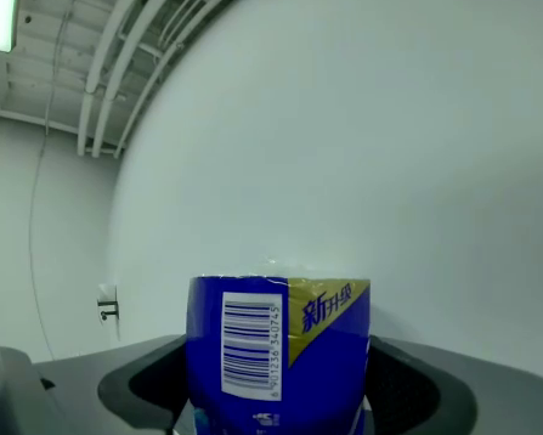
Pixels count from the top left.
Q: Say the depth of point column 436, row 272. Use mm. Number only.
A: 88
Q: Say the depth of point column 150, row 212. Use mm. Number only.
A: 498
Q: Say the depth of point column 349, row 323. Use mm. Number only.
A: 56
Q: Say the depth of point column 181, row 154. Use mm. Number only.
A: 417
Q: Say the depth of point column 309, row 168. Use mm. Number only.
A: 173
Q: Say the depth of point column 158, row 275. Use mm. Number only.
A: 367
